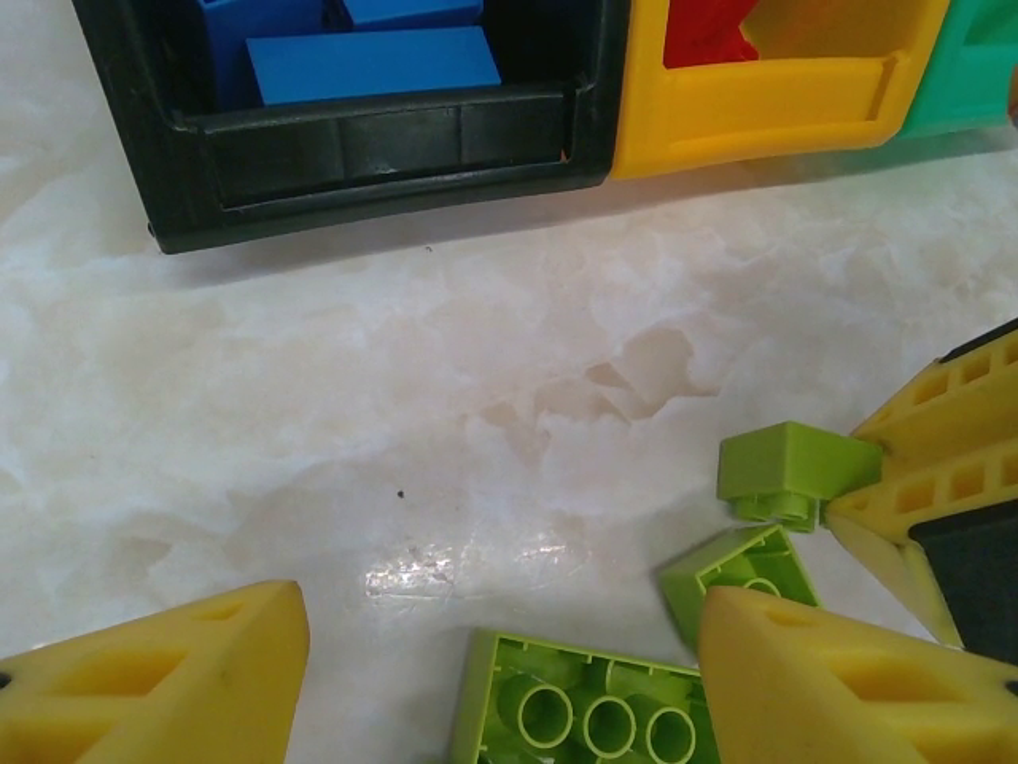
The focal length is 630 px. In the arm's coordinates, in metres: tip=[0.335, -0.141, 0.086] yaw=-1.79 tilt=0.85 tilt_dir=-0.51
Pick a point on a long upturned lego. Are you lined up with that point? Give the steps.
Long upturned lego: at (589, 717)
Going straight down, the gripper lands at: (415, 614)
Error right in the picture: about 0.037 m
Error up in the picture: about -0.023 m
Picture right, in the arm's axes = (cos(yaw), sin(yaw)) = (cos(-1.79), sin(-1.79)) = (-0.217, -0.976)
Picture up, in the arm's axes = (-sin(yaw), cos(yaw)) = (0.976, -0.217)
Move = error right * picture right + error up * picture up = 0.037 * (-0.217, -0.976) + (-0.023) * (0.976, -0.217) = (-0.030, -0.031) m
Target = tip + move = (0.335, -0.141) + (-0.030, -0.031) = (0.305, -0.172) m
Distance to move = sqrt((-0.030)^2 + (-0.031)^2) = 0.043 m
Lined up (within 0.02 m)? 0.043 >= 0.02, so no
